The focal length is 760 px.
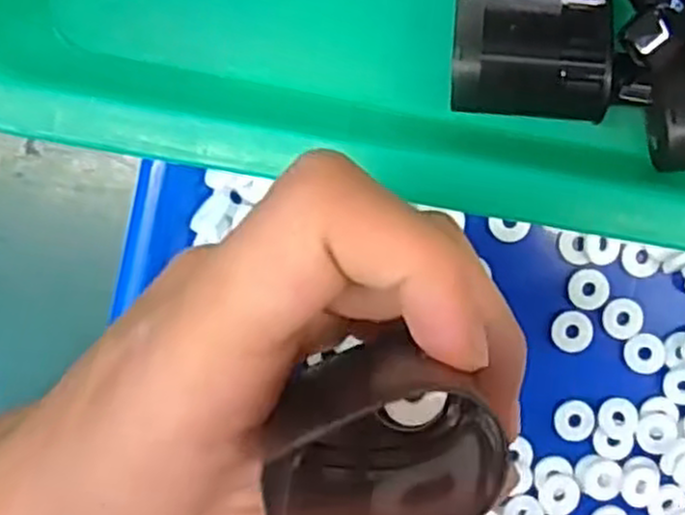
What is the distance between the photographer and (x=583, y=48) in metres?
0.185

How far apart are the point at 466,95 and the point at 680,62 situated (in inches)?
2.22

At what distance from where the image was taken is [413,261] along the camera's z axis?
5.03 inches

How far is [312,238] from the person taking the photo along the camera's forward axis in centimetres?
12.5

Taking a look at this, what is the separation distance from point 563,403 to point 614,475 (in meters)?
0.029

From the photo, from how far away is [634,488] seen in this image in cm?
24.1

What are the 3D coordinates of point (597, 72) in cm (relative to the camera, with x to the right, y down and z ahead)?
(6.5, -4.7, 18.4)

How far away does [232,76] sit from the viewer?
240mm

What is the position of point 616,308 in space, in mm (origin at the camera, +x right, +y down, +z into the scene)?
(91, 17, 240)

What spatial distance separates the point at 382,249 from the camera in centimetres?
12.7

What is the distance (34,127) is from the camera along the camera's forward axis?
213 mm

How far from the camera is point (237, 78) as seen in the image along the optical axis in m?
0.241

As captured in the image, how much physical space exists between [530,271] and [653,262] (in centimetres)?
4.1

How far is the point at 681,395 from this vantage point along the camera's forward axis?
239mm

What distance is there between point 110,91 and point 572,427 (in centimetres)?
17.2

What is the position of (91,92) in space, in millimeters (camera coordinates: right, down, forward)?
(-64, -44, 222)
